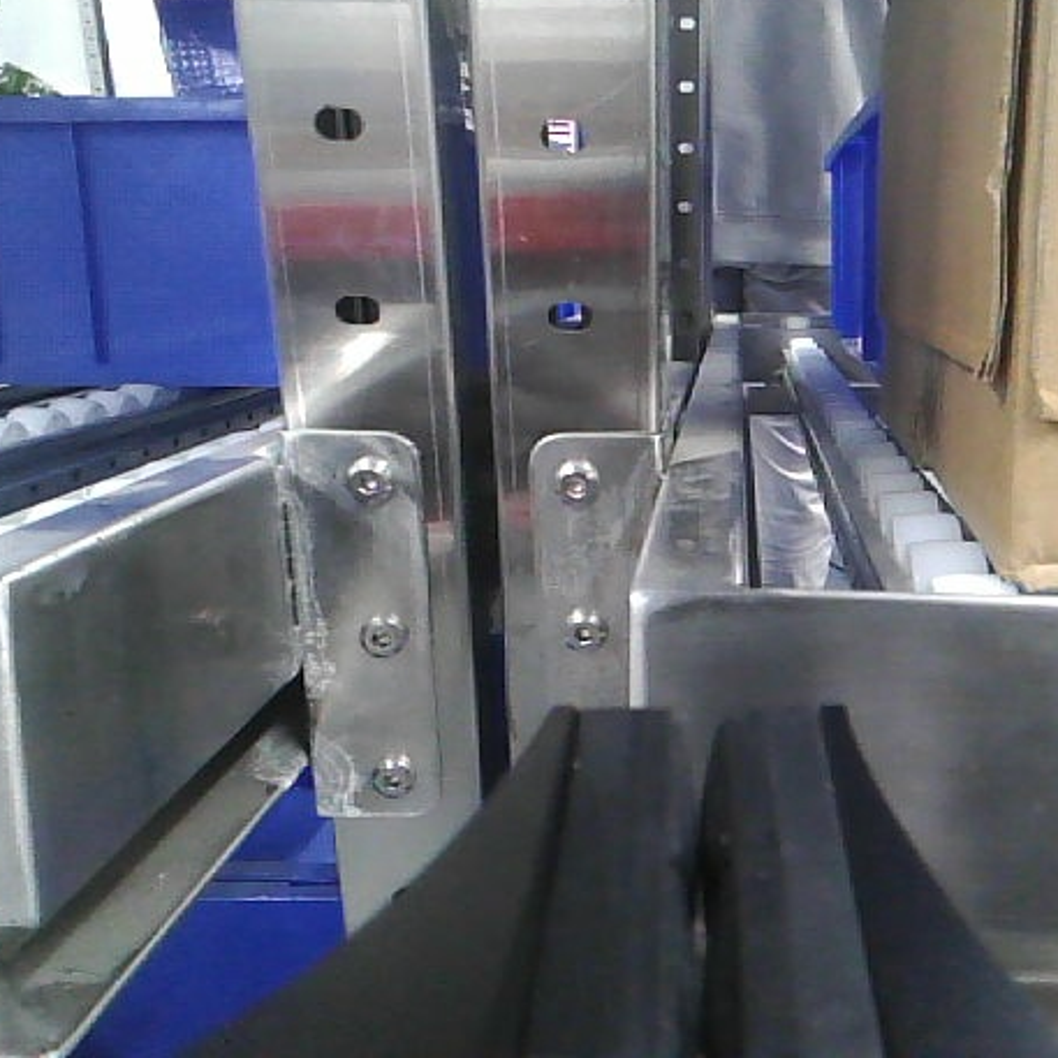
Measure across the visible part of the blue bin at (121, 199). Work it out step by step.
Actual size ≈ 16.7 cm
Edges: (121, 100), (121, 380)
Size in pixels = 380 - 100 = 280 px
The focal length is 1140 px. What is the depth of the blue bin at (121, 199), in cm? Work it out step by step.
Distance = focal length · actual size / size in pixels = 1140 · 16.7 / 280 = 68.0 cm
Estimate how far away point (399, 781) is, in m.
0.366
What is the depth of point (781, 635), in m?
0.222
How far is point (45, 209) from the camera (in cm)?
70.2
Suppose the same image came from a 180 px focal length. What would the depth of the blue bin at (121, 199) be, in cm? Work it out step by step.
Distance = focal length · actual size / size in pixels = 180 · 16.7 / 280 = 10.7 cm
